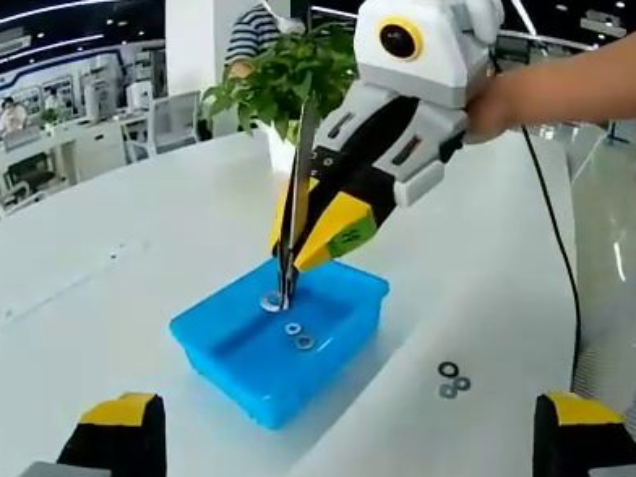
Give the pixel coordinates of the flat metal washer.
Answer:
(273, 299)

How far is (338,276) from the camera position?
341mm

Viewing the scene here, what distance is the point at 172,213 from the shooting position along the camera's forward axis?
60.5cm

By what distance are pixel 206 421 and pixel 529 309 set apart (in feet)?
1.157

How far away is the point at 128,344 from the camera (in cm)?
30.7

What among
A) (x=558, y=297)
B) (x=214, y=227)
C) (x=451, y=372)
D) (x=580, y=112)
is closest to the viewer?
(x=580, y=112)

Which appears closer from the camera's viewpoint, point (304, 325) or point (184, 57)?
point (304, 325)

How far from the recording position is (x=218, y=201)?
2.104ft

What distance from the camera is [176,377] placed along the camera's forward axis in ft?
0.902

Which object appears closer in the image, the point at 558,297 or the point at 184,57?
the point at 558,297

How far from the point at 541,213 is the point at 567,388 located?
1.444 ft

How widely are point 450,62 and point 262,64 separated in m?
0.611

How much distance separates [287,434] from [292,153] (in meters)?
0.620

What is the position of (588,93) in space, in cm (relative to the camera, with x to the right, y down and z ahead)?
(20.8, -11.7, 18.8)

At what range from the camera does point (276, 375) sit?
10.91 inches

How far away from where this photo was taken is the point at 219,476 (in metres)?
0.193

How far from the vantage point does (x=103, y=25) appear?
387.6 centimetres

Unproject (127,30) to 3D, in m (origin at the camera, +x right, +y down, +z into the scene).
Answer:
(-3.191, -3.380, 4.184)
